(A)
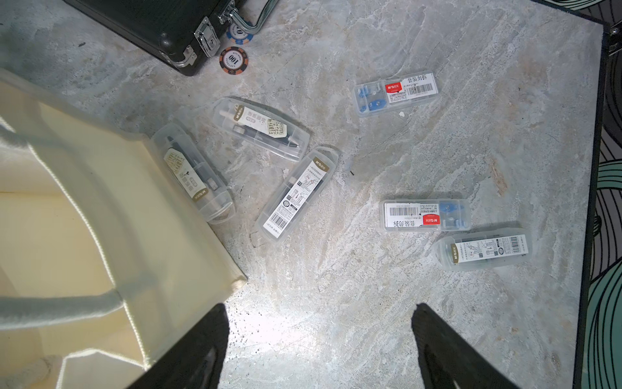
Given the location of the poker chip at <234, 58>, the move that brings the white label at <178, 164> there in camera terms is 57 millimeters to the right, 150 millimeters up and 41 millimeters forward.
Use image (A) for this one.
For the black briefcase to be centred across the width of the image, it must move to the right.
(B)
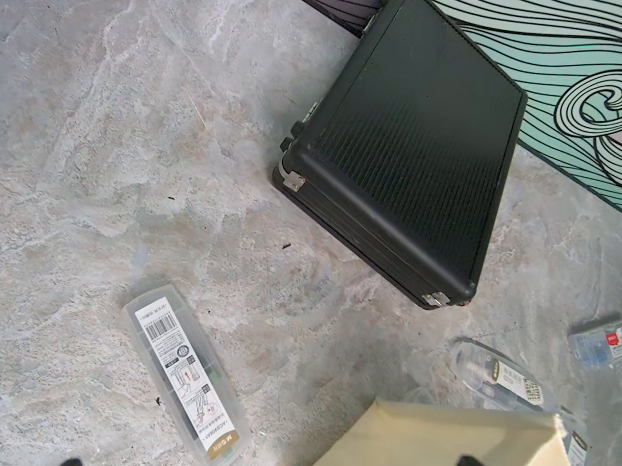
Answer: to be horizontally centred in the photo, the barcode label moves right.
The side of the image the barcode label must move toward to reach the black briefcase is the right.
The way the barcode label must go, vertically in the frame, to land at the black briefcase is up.
